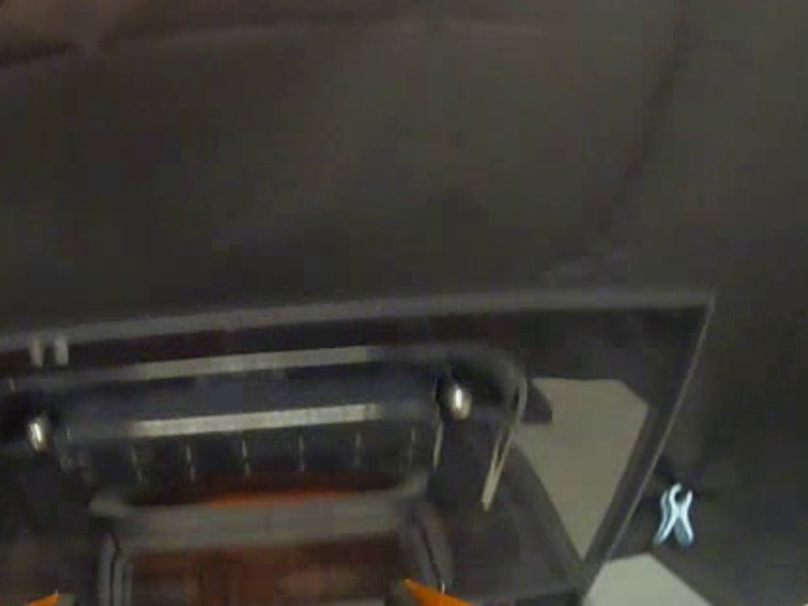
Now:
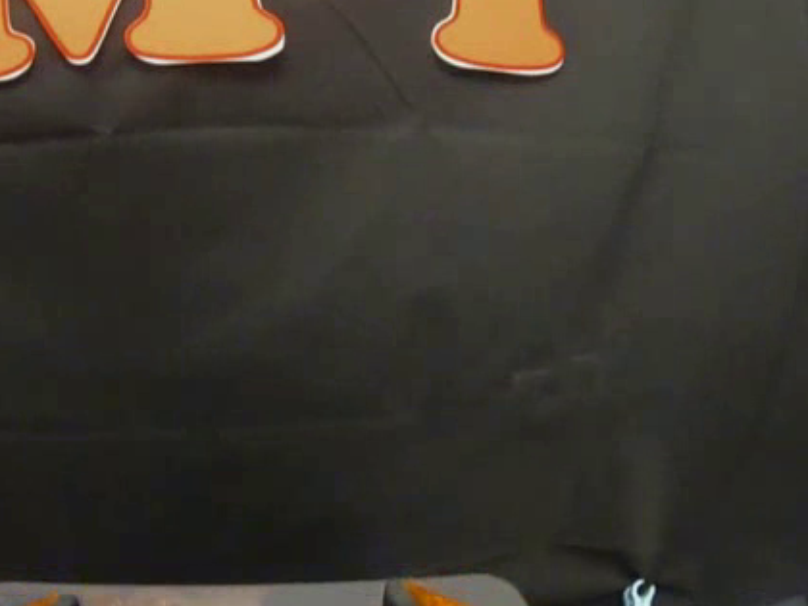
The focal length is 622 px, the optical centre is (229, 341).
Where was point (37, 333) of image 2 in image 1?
[44, 261]
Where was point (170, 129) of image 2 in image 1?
[161, 37]
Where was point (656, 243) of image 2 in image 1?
[688, 141]
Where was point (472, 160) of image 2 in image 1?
[490, 53]
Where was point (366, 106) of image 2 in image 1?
[371, 0]
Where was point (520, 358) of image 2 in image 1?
[552, 260]
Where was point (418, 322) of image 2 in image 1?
[444, 224]
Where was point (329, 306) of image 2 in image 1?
[349, 211]
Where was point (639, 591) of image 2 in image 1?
[676, 498]
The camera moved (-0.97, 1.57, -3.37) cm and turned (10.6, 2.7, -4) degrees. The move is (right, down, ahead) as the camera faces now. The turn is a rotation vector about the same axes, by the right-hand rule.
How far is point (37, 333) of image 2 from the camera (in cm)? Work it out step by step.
Match in image 1: (44, 261)
Lens distortion: too large to triangulate
Estimated depth: about 67.9 cm
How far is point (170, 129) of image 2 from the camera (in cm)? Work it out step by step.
Match in image 1: (161, 37)
Lens distortion: too large to triangulate
Estimated depth: about 58.5 cm
